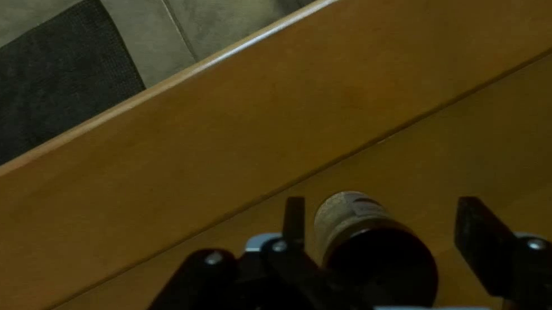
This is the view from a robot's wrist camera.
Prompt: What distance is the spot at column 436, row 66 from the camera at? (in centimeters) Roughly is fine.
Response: 23 cm

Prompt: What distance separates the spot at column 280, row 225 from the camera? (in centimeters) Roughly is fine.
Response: 25 cm

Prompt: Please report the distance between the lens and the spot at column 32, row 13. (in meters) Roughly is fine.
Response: 1.12 m

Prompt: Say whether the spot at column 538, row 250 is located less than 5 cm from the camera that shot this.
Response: no

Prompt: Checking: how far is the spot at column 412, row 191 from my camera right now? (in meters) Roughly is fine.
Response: 0.24 m

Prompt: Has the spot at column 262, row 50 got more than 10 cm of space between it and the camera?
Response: yes

